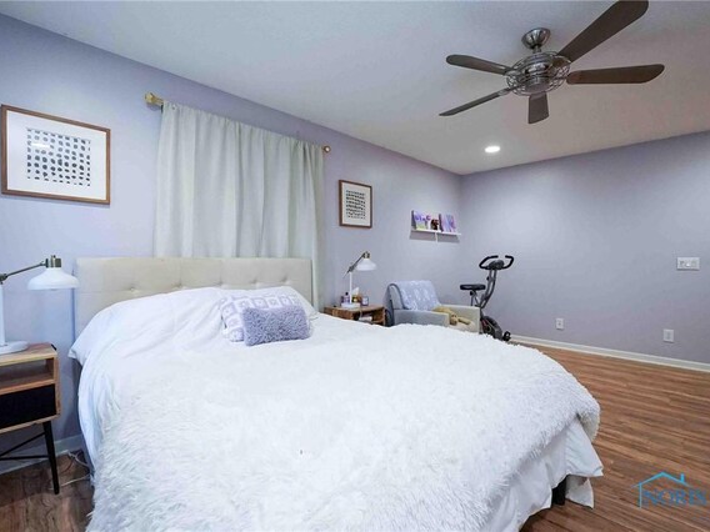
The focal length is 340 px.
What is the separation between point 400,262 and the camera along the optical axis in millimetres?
4342

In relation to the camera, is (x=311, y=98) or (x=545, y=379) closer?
(x=545, y=379)

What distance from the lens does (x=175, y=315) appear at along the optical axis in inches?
79.7

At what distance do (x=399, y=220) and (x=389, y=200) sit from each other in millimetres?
302

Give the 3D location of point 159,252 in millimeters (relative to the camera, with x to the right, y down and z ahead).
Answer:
(-1354, -92, 2416)

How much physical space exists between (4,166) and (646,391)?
16.2ft

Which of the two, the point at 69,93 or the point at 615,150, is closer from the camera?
the point at 69,93

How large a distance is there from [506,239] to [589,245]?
3.45 feet

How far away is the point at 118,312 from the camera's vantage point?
198 cm

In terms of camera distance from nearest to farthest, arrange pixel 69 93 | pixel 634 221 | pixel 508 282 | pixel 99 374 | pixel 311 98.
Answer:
pixel 99 374
pixel 69 93
pixel 311 98
pixel 634 221
pixel 508 282

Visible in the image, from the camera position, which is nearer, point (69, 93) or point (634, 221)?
point (69, 93)

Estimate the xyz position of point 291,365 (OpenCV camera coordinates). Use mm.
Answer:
(-277, 443, 1517)

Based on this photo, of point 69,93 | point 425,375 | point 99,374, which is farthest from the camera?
point 69,93

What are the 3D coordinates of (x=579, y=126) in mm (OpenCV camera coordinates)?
(2284, -1415, 3301)

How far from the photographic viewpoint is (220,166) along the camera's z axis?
2.72 meters

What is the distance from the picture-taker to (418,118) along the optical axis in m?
3.20

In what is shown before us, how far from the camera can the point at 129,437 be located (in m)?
1.04

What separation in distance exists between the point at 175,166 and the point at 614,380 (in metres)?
4.32

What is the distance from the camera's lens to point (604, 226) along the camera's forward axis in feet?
13.2

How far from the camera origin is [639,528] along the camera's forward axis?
1442mm

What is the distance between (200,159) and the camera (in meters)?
2.63

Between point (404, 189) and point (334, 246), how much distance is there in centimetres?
142

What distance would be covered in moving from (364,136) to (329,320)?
216 centimetres
